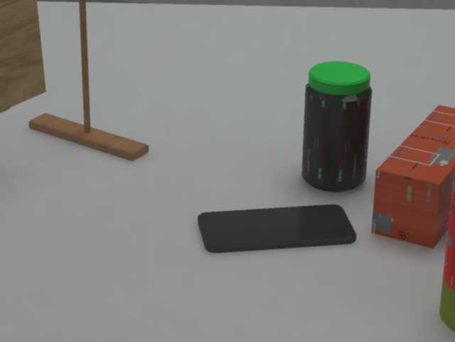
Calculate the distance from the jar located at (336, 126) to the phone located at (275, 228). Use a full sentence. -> The Euclidean distance from the jar located at (336, 126) to the phone located at (275, 228) measures 0.14 meters.
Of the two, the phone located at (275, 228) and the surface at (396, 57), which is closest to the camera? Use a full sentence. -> Of the phone located at (275, 228) and the surface at (396, 57), the lower depth value goes to the phone located at (275, 228).
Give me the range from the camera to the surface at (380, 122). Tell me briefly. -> The surface at (380, 122) sits 1.54 meters from the camera.
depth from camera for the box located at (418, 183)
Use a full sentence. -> Relative to the camera, the box located at (418, 183) sits at a depth of 1.24 meters.
